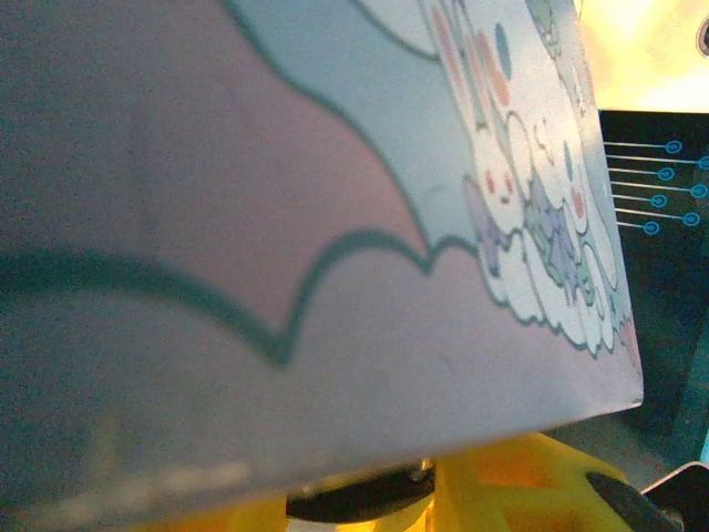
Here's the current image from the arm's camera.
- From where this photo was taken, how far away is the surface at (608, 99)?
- 0.419 m
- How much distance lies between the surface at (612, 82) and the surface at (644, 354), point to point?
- 0.347 m
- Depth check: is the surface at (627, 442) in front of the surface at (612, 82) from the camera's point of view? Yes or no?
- no
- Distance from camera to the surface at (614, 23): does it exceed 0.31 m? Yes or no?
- yes
